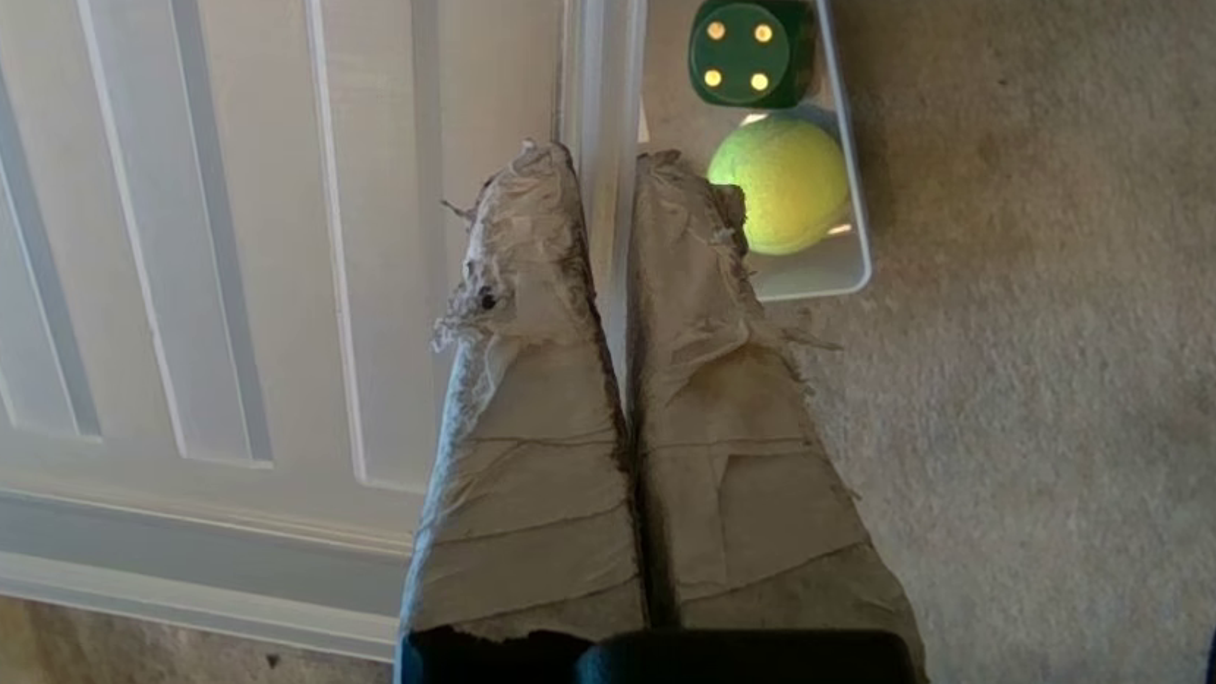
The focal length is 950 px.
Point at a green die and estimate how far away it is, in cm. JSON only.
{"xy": [750, 50], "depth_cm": 43.8}
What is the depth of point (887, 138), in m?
0.47
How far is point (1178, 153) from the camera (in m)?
0.41
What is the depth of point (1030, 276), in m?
0.45
